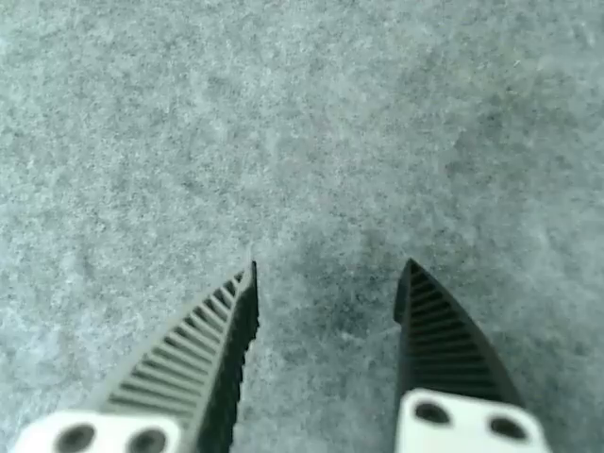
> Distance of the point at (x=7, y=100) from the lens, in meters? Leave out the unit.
0.18
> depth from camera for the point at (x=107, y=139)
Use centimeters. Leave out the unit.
17
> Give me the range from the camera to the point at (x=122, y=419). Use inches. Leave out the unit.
3
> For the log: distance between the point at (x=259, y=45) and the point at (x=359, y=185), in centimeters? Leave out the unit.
7
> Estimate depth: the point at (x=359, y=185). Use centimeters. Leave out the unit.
16
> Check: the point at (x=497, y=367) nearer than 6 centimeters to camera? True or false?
false
